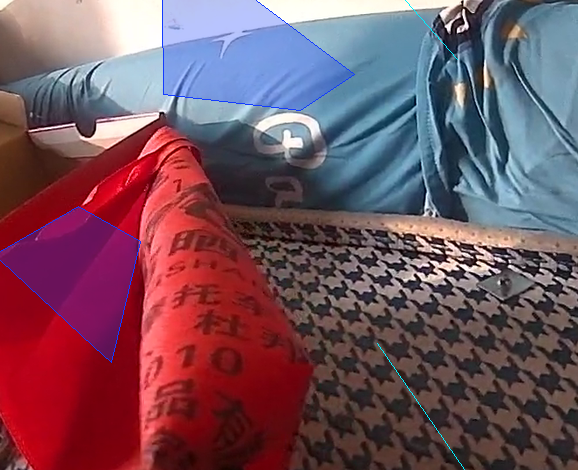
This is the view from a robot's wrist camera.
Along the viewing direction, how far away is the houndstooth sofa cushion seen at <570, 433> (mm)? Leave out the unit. 309
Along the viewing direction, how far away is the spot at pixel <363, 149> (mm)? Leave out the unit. 552
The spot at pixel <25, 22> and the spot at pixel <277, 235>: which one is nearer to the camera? spot at pixel <277, 235>
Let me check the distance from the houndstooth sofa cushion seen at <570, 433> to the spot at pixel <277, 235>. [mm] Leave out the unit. 340
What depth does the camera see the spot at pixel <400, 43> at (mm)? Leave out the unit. 516
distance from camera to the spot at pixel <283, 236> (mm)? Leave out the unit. 587
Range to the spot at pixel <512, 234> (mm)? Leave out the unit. 463
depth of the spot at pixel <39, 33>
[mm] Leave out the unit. 894
